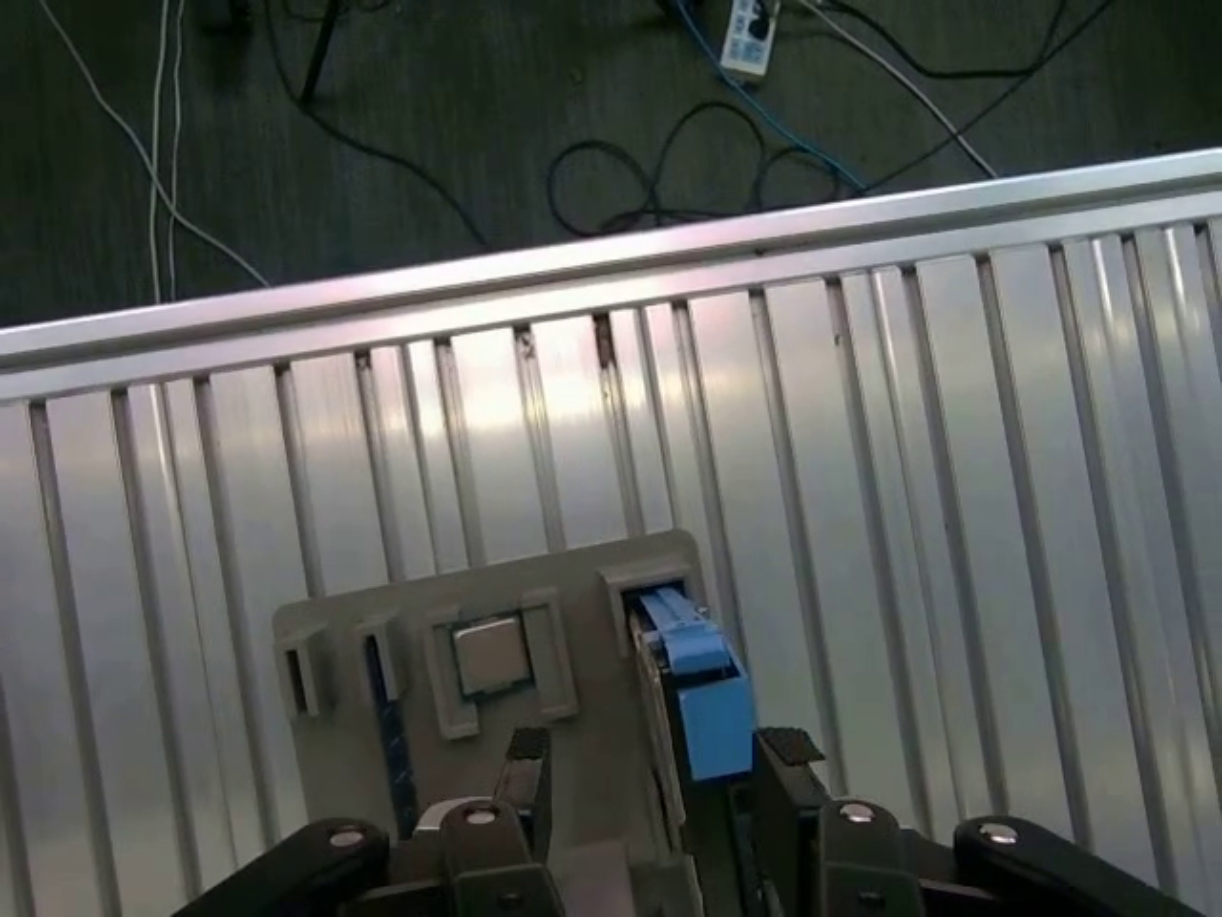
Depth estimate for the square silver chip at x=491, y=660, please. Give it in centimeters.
roughly 35.5 centimeters
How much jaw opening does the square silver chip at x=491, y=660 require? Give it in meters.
roughly 0.031 meters
